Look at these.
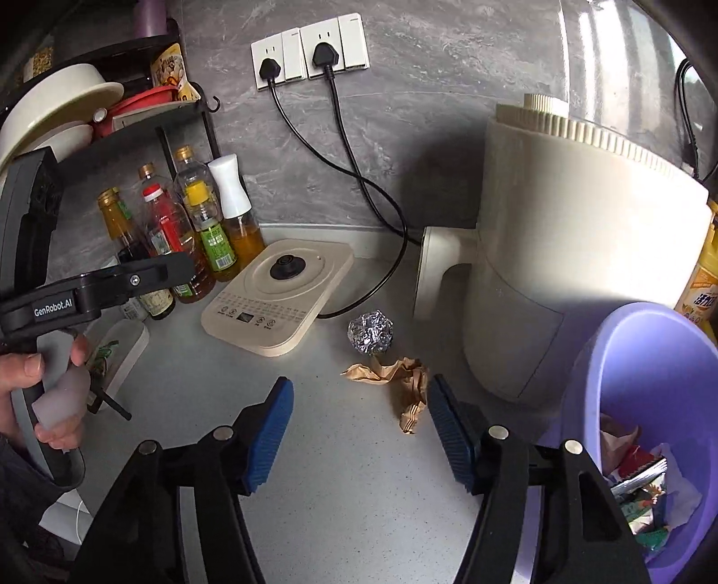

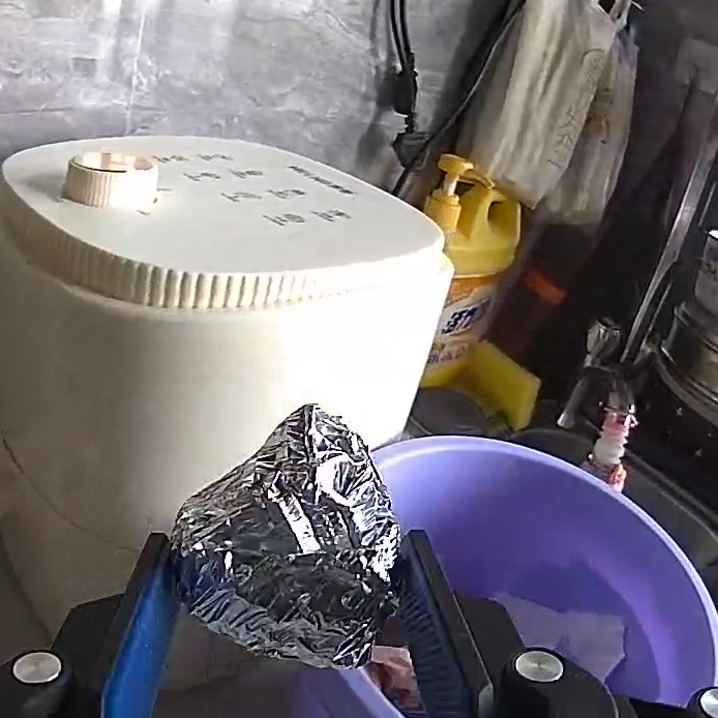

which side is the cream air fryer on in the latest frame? left
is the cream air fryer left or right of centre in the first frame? right
